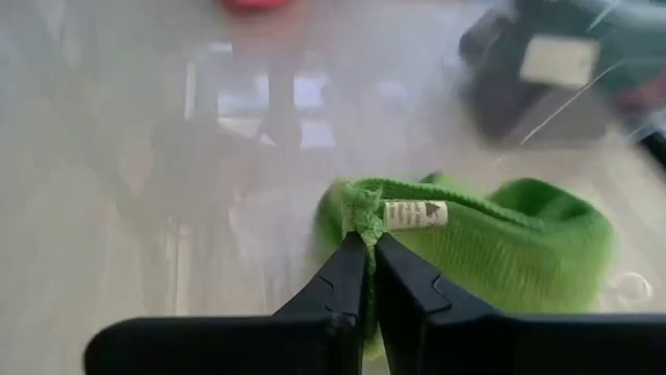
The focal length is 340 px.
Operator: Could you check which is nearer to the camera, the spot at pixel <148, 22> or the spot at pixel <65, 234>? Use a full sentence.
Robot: Checking the spot at pixel <148, 22> against the spot at pixel <65, 234>, the one with less depth is the spot at pixel <65, 234>.
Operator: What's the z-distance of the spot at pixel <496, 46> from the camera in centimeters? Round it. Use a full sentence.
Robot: The z-distance from the camera to the spot at pixel <496, 46> is 31 centimeters.
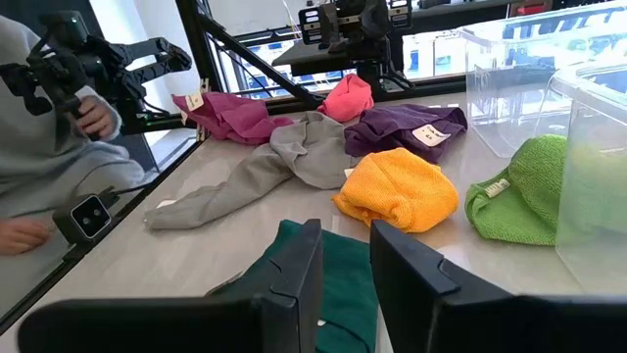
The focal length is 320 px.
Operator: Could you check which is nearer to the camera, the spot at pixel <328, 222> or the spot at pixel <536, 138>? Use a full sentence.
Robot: Checking the spot at pixel <328, 222> against the spot at pixel <536, 138>, the one with less depth is the spot at pixel <536, 138>.
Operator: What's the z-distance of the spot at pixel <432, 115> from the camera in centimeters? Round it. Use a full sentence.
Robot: The z-distance from the camera to the spot at pixel <432, 115> is 49 centimeters.
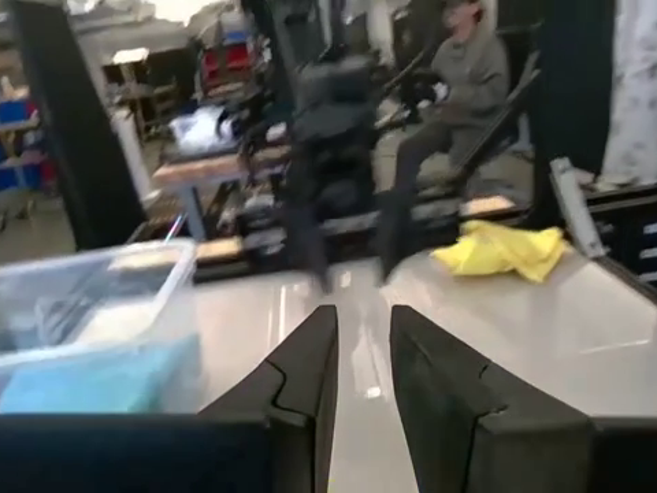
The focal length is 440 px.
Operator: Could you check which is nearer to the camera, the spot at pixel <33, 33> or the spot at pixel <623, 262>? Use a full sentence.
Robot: Checking the spot at pixel <33, 33> against the spot at pixel <623, 262>, the one with less depth is the spot at pixel <623, 262>.
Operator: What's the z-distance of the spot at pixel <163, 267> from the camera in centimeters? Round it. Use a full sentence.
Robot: The z-distance from the camera to the spot at pixel <163, 267> is 44 centimeters.
